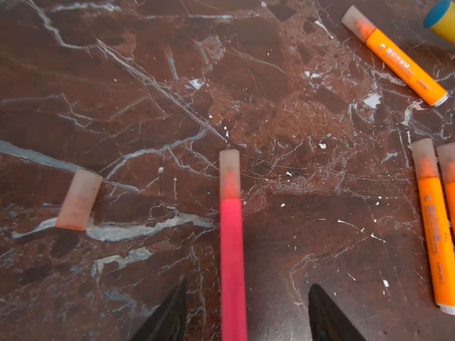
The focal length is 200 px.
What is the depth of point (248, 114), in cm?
18.1
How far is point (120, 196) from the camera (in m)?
0.15
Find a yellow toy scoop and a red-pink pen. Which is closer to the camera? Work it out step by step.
Yellow toy scoop: pixel (447, 20), depth: about 21.4 cm
Red-pink pen: pixel (233, 306), depth: about 12.8 cm
Compare the depths: 12.8 < 21.4
Closer: red-pink pen
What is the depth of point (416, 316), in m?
0.16
